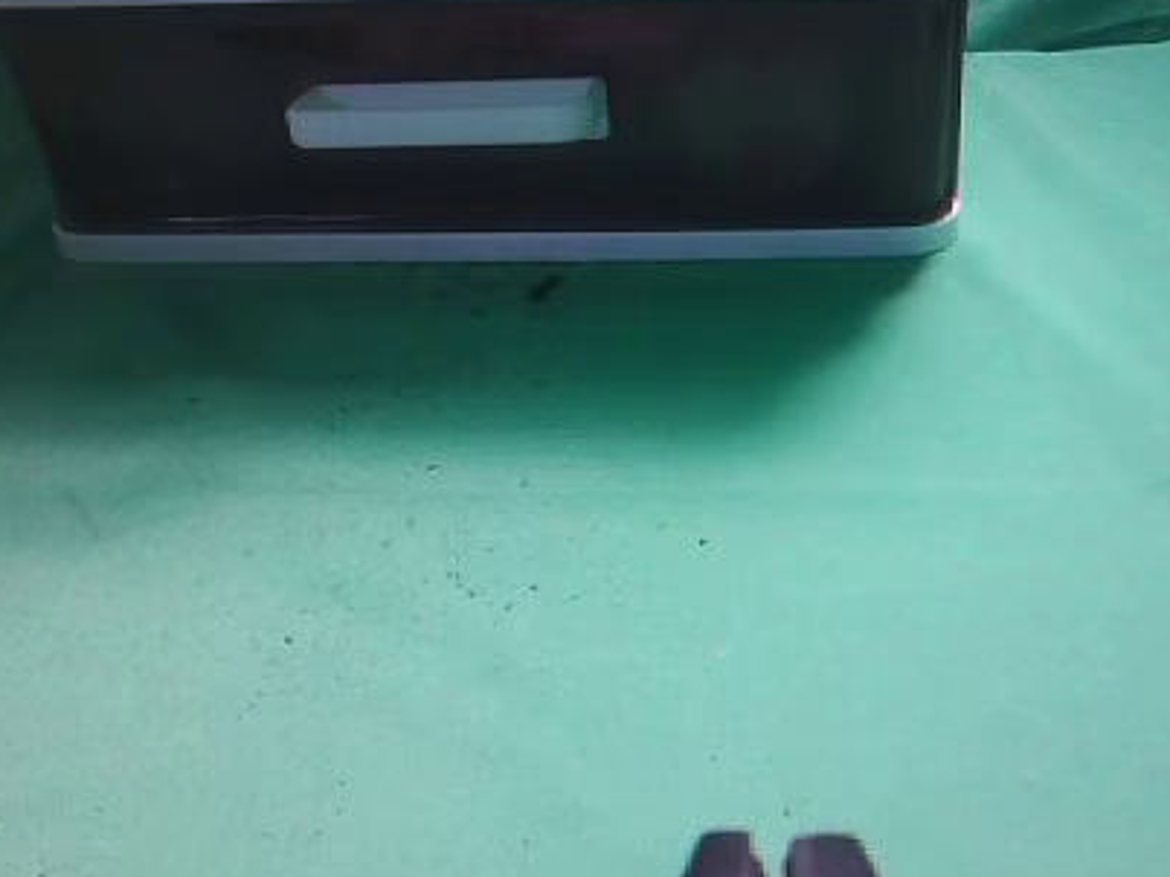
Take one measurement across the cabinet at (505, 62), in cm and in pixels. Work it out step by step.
Physical span ≈ 32.0 cm
Endpoints: (7, 62), (962, 62)
Apparent span = 962 − 7 = 955 px
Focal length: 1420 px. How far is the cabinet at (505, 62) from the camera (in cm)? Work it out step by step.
Distance = focal length × physical span ÷ apparent span = 1420 × 32.0 ÷ 955 = 47.6 cm
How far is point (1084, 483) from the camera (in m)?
0.376
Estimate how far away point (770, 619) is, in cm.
34.0
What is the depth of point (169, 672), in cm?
33.8
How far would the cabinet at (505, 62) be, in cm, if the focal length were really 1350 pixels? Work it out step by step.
Distance = focal length × physical span ÷ apparent span = 1350 × 32.0 ÷ 955 = 45.2 cm
